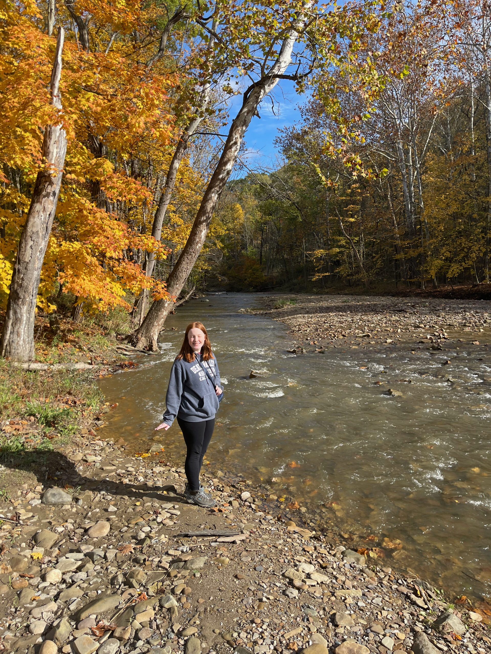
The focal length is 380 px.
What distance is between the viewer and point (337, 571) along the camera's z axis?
3.18 meters

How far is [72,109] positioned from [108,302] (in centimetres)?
433

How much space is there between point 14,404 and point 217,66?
8533 mm

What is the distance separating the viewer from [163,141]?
9.63 metres

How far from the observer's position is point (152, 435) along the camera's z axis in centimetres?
617

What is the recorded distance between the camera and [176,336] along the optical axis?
15.4 metres

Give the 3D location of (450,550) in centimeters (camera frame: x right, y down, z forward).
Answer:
(190, 208, 350)

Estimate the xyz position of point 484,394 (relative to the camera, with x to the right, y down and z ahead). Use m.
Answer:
(4.54, 1.28, 7.14)

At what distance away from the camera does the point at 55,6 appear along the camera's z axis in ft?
28.4

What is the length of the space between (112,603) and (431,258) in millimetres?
25914

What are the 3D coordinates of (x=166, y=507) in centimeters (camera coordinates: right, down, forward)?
(-84, 193, 403)

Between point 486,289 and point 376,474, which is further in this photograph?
point 486,289

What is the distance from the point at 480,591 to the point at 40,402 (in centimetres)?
638

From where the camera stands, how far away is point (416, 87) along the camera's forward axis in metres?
22.8

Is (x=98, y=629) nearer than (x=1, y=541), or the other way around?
(x=98, y=629)

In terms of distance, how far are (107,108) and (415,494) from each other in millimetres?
10140

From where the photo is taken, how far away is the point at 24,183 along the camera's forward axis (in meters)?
16.2

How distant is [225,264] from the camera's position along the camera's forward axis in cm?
6034

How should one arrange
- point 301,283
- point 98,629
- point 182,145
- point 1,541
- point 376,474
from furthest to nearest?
1. point 301,283
2. point 182,145
3. point 376,474
4. point 1,541
5. point 98,629

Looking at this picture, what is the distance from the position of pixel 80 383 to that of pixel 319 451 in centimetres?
517

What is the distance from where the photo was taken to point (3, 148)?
785 centimetres

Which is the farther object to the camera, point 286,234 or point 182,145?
point 286,234

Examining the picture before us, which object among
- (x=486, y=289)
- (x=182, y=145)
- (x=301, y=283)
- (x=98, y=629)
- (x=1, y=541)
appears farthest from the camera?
(x=301, y=283)
